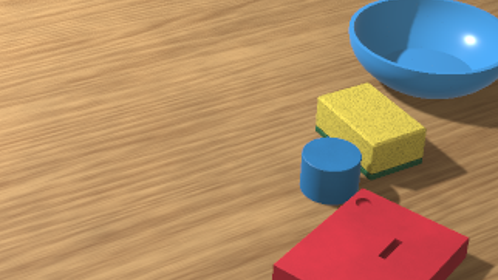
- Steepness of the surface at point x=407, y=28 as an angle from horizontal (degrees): 48
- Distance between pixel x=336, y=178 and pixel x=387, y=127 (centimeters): 8.0
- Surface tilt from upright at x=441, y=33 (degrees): 44
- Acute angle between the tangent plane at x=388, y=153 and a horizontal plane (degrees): 90
